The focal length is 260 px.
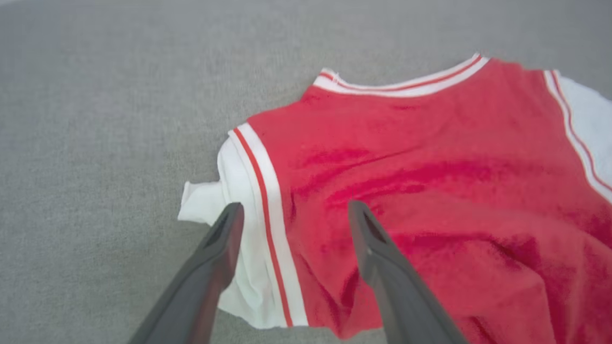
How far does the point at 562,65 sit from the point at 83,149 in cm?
45.8

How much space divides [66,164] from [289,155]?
18.0 cm

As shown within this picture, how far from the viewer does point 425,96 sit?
0.737ft

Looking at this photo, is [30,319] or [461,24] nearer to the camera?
[30,319]

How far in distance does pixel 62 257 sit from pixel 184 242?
8.8 centimetres

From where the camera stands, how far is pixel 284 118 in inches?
7.92

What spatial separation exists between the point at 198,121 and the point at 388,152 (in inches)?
6.03

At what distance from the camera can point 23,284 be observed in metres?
0.172

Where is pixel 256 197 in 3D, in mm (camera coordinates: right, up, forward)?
(-33, -17, 176)

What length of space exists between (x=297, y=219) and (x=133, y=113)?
0.541 feet

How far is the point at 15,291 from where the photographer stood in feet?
0.560

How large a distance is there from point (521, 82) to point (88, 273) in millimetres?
386

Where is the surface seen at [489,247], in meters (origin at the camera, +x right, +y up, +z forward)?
(0.118, -0.049, 0.171)

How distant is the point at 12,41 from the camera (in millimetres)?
240

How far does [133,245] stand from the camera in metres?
0.183

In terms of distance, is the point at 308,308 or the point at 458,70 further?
the point at 458,70

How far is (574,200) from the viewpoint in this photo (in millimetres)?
205

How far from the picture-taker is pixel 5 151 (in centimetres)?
20.1

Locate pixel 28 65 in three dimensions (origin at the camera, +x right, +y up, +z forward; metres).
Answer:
(-0.266, 0.103, 0.229)

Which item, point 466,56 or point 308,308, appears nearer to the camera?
point 308,308

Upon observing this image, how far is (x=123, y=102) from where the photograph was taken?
217 millimetres
